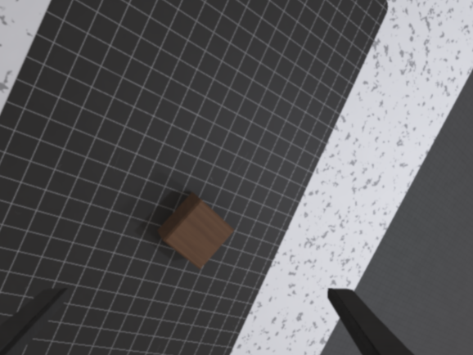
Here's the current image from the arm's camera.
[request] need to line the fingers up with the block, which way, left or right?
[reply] To reach the block, the hand has to go left.
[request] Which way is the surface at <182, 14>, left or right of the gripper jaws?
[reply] From the hand's current position, the surface at <182, 14> is to the left.
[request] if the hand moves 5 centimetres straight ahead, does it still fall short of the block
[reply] Yes
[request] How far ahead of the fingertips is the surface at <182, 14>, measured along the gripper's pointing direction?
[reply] Measured along the approach axis, the fingertips are short of the surface at <182, 14> by 11.9 centimetres.
